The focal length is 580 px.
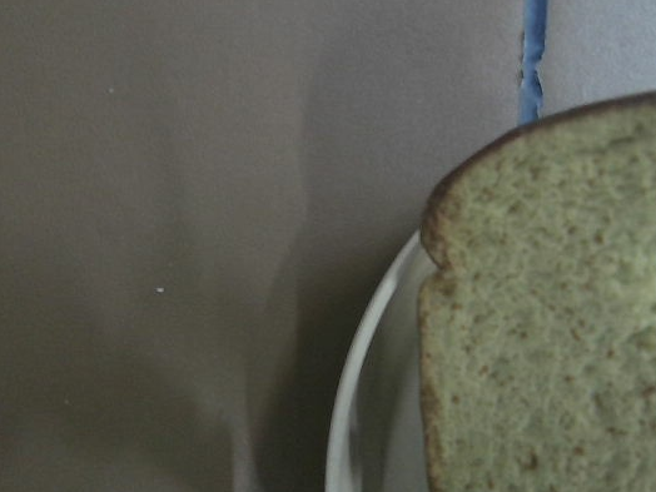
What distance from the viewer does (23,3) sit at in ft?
0.463

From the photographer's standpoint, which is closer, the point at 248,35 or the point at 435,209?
the point at 435,209

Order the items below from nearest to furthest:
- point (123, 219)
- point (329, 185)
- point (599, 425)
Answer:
1. point (599, 425)
2. point (123, 219)
3. point (329, 185)

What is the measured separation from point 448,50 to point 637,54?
8.4cm

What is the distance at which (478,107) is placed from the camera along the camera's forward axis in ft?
0.635

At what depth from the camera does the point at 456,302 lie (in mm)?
135

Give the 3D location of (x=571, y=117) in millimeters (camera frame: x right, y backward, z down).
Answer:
(52, -125, -28)

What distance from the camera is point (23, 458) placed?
14.8 cm

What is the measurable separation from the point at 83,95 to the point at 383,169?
0.088 metres

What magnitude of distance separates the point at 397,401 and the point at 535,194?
0.081 metres

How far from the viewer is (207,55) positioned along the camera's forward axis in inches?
6.26

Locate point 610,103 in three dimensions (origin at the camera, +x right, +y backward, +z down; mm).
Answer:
(60, -124, -30)

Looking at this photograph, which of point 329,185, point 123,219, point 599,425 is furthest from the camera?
point 329,185

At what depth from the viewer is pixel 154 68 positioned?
154mm

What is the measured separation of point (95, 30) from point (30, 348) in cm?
8.3

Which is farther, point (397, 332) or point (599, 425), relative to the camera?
point (397, 332)

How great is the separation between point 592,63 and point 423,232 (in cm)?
12.1

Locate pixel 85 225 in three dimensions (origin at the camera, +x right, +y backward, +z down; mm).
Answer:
(-63, -150, -5)

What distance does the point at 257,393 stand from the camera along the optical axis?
6.70 inches

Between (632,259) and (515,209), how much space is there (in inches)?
1.07

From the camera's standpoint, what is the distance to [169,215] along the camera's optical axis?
158mm

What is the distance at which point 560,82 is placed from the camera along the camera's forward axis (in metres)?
0.206

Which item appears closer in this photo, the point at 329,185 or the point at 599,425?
the point at 599,425
